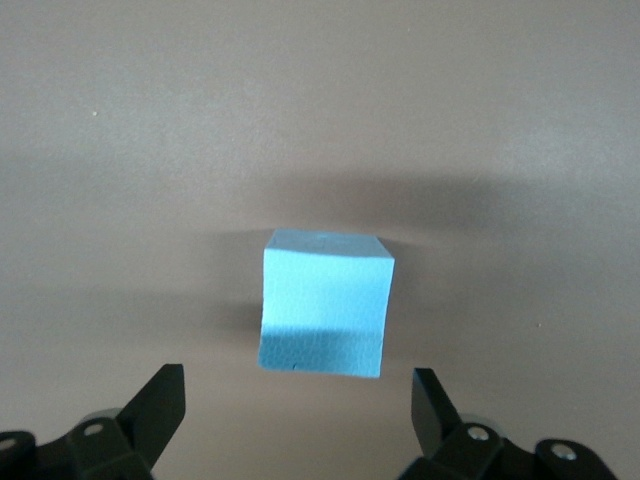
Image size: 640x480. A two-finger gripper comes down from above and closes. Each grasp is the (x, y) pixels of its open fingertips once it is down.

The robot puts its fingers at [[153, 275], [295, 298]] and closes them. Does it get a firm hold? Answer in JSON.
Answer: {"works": false, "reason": "finger_hits_object"}

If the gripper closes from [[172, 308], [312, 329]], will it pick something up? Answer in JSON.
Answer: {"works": false, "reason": "finger_hits_object"}

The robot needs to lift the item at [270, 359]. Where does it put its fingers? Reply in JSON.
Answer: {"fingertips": [[247, 289], [398, 299]]}

